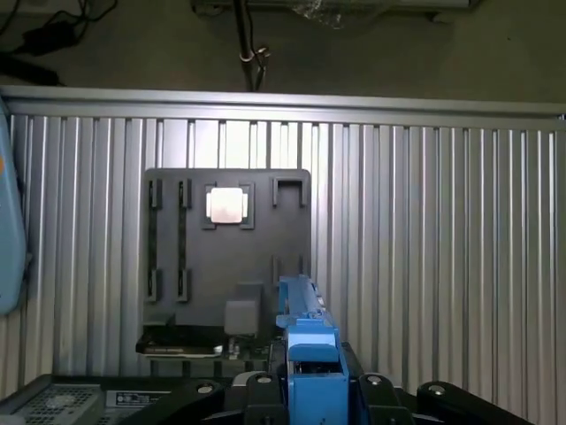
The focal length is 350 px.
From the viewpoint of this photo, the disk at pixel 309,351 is 10.7 cm away.
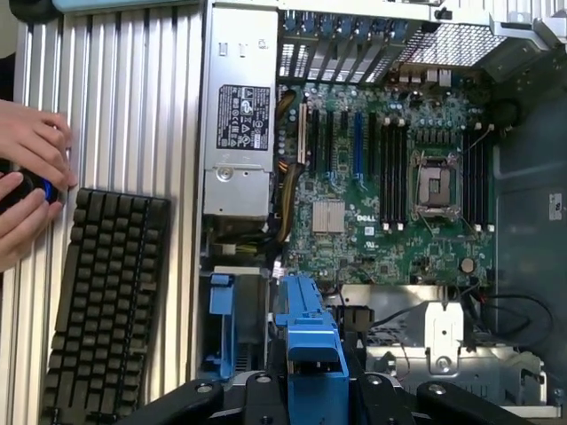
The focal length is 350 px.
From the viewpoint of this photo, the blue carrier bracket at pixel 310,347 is 10.5 cm away.
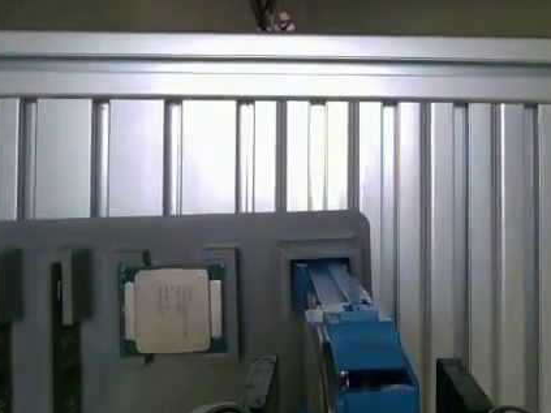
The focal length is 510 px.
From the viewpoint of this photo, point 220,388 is 27.6 cm away.
